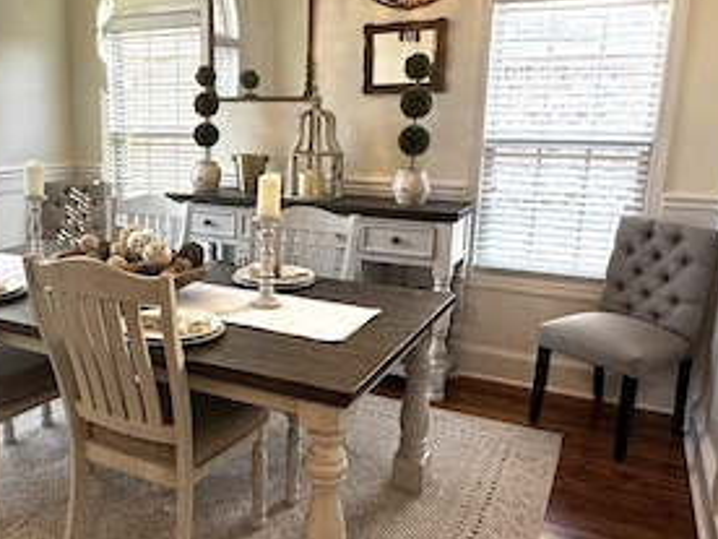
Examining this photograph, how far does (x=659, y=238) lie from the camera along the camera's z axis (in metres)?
3.21

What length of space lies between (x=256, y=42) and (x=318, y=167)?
2.93ft

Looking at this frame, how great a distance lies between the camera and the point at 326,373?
1648mm

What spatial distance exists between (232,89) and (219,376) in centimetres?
261

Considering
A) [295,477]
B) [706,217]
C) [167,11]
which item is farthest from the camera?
[167,11]

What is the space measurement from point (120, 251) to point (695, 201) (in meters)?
2.56

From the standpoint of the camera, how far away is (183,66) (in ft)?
13.1

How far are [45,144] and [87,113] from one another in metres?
0.36

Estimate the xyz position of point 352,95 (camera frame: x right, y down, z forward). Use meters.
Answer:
(-0.08, -0.95, 3.66)

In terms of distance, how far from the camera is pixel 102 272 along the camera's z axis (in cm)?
151

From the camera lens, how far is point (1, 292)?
208cm

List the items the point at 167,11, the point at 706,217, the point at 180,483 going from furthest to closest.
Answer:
the point at 167,11 > the point at 706,217 > the point at 180,483

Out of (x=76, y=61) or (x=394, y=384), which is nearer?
(x=394, y=384)

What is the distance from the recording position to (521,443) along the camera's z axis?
2.95m

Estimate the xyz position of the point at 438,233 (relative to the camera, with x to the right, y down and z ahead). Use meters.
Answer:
(0.33, -0.17, 3.24)

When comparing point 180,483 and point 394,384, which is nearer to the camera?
point 180,483

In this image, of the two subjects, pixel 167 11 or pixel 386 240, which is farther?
pixel 167 11

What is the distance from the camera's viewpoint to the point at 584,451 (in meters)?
2.96

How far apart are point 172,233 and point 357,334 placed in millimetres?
1306

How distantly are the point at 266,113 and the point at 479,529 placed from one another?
2.53m

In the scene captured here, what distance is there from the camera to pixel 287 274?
2401mm

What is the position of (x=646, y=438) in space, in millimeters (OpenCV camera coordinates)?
(1192, 732, 3137)

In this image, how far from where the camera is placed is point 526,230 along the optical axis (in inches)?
140
